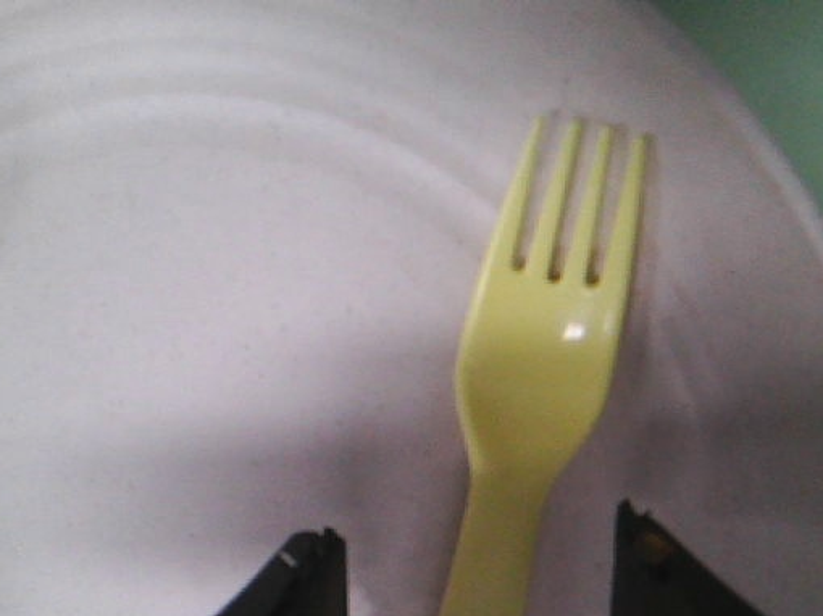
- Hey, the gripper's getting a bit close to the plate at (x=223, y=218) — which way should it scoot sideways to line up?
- Left.
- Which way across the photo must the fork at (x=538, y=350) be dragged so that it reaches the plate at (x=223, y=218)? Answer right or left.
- Left.
